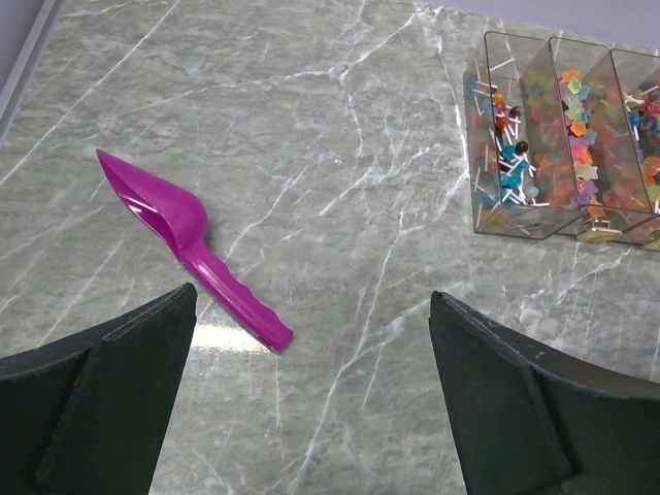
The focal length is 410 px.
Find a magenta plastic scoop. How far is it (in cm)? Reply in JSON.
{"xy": [180, 232], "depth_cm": 32.6}
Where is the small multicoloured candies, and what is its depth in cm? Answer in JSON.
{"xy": [573, 102], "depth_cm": 50.3}
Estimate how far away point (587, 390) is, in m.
0.063
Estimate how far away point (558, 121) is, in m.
0.434
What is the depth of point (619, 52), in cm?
47.3
